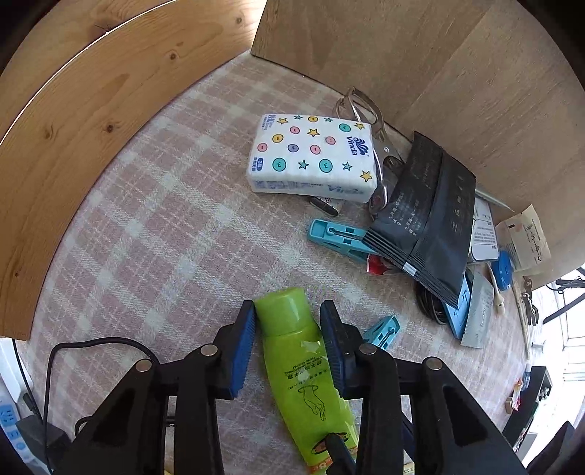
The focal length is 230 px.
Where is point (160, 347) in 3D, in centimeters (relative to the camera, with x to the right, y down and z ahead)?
(-7.1, 5.5, 10.1)

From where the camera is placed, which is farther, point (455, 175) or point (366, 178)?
point (455, 175)

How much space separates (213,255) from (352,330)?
0.08 metres

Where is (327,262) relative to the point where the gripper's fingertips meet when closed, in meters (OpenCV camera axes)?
(0.023, -0.026, 0.000)

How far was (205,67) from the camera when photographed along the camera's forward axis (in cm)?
13.5

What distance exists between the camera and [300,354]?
0.323ft

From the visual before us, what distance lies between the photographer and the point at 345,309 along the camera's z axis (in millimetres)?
128

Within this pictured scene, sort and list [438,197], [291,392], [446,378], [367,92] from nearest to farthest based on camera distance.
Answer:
[446,378], [291,392], [438,197], [367,92]

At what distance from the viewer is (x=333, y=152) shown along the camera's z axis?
0.341 ft

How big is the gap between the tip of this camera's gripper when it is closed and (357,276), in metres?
0.05

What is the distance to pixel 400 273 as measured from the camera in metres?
0.14

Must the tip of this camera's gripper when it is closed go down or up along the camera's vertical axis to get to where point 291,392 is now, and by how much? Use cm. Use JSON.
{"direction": "down", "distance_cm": 3.7}

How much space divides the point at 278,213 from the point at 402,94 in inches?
5.87

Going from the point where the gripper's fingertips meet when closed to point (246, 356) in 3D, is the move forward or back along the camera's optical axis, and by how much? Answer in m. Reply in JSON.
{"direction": "back", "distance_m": 0.043}

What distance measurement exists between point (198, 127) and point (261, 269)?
0.350 feet

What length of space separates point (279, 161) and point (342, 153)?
3.2 centimetres

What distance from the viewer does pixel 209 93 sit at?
139 mm

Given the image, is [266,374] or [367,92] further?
[367,92]

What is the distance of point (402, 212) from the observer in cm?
11.1

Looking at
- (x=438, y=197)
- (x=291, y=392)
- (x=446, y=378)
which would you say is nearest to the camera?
(x=446, y=378)

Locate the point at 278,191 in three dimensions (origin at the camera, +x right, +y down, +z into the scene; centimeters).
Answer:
(-0.6, -3.1, 12.0)

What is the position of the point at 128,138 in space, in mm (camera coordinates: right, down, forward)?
(-114, -78, 114)

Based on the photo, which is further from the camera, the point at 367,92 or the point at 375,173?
the point at 367,92

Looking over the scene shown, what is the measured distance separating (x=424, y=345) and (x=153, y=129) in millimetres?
257

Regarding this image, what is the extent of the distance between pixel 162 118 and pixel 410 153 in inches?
7.13

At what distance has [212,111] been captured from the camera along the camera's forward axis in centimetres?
13.5

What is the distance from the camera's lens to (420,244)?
0.11 m
